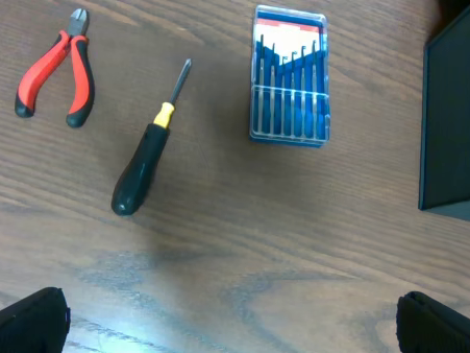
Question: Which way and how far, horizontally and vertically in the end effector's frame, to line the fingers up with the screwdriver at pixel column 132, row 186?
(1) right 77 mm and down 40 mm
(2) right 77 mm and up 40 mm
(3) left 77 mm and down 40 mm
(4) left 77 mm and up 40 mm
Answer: (3) left 77 mm and down 40 mm

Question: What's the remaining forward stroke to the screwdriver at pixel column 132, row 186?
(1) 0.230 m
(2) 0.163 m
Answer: (2) 0.163 m

